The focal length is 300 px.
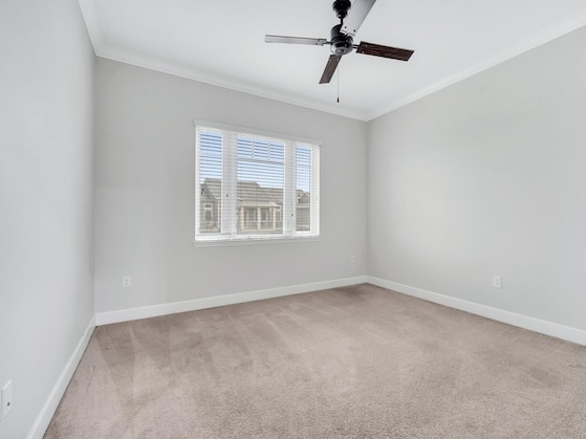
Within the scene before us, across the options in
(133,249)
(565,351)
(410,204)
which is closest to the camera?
(565,351)

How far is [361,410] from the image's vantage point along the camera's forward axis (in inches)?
67.5

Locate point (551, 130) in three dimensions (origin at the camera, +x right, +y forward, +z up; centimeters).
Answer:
(236, 263, 81)

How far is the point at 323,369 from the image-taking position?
2.17 meters

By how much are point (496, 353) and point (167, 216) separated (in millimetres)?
3389

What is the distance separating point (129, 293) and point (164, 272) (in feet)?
1.23

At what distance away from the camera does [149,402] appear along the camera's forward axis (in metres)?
1.85

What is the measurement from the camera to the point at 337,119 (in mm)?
4628

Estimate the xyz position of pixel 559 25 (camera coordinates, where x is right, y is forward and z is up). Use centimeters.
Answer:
(233, 252, 170)

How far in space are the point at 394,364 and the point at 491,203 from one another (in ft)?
6.75

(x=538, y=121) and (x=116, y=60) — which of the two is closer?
(x=538, y=121)

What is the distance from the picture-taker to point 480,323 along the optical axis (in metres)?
2.98

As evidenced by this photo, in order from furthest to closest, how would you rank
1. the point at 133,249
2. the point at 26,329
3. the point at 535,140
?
1. the point at 133,249
2. the point at 535,140
3. the point at 26,329

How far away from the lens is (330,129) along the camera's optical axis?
4559 millimetres

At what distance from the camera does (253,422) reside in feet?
5.40

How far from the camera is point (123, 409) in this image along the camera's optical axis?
1802 millimetres

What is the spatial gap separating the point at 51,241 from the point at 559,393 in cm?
319

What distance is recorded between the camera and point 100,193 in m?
3.12

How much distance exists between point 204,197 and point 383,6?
2.62m

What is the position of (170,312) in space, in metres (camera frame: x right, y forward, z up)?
(-1.34, 3.42, -1.03)

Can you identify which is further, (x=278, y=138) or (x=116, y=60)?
(x=278, y=138)

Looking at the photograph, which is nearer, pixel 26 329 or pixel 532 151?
pixel 26 329

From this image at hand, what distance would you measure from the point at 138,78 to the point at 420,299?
13.8 feet
